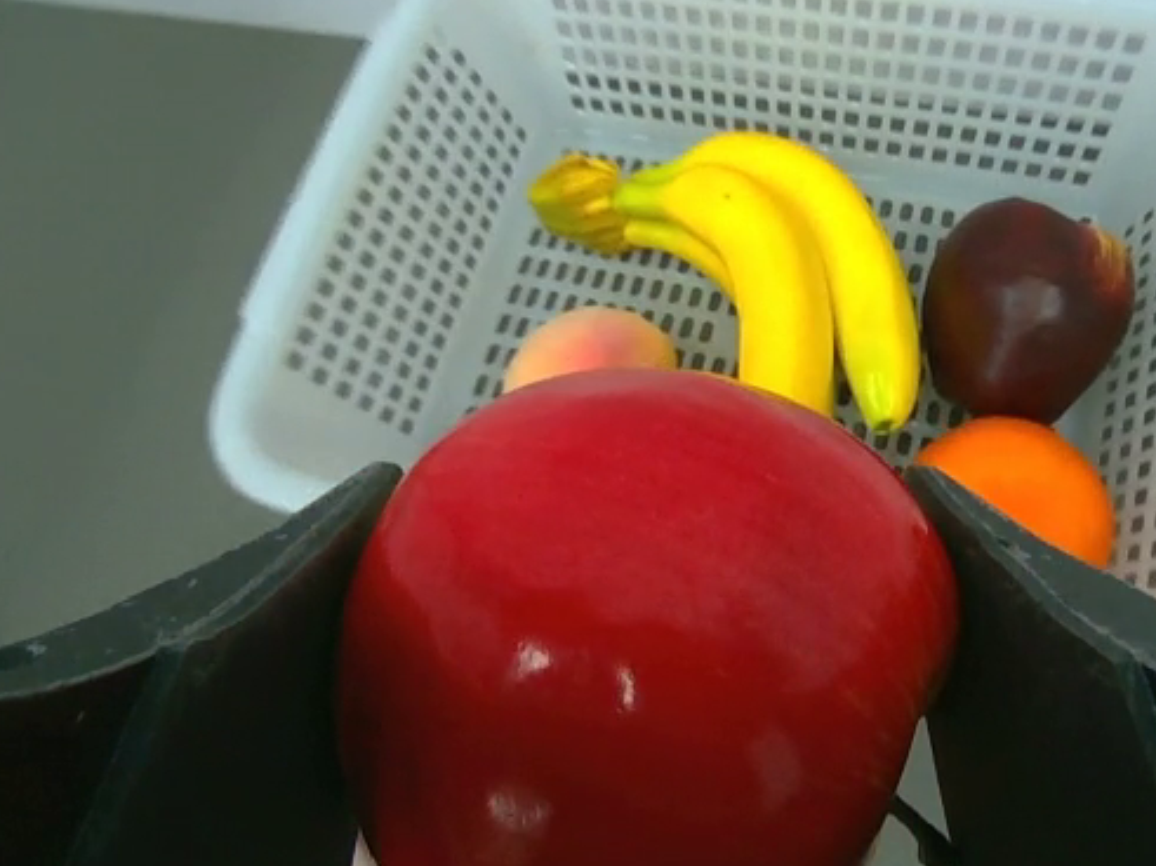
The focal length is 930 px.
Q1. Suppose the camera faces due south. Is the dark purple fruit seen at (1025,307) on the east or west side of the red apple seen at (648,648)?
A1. West.

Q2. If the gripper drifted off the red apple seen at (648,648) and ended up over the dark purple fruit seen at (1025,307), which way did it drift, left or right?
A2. Right.

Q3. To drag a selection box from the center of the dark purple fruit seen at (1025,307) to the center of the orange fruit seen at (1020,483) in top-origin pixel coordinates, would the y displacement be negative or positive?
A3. Positive.

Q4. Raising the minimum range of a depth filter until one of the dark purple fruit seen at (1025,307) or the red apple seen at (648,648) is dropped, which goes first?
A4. The red apple.

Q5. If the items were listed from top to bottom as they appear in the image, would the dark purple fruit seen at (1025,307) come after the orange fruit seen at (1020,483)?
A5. No.

